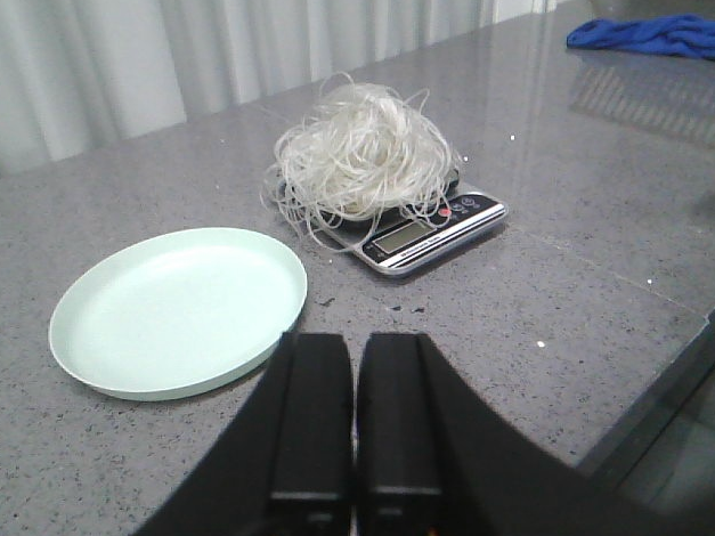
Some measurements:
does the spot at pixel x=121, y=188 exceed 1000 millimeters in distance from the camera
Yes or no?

No.

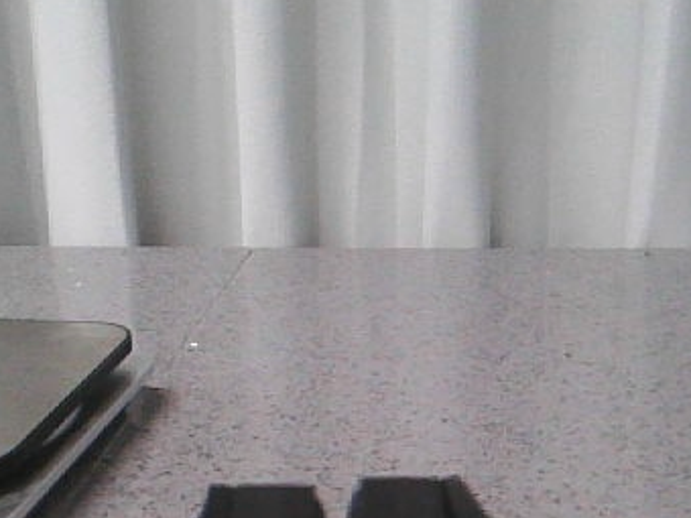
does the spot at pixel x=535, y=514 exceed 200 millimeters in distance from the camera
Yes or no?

Yes.

